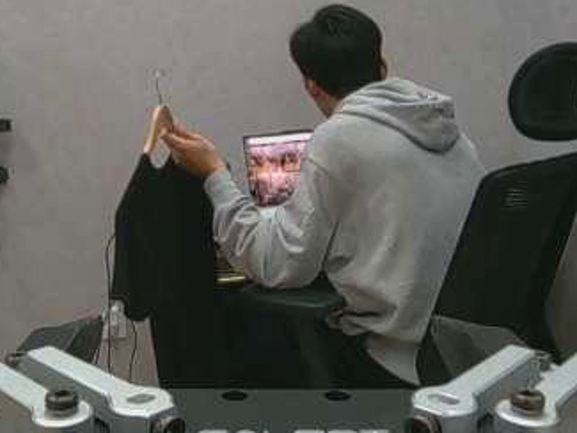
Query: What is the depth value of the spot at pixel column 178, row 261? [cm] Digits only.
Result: 139
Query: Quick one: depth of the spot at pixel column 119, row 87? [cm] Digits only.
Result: 224
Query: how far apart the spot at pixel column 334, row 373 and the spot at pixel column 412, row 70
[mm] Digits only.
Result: 1317
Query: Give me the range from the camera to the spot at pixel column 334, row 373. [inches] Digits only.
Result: 52
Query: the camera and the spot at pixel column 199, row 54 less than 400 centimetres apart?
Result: Yes
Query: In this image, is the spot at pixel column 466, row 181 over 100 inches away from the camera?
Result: No
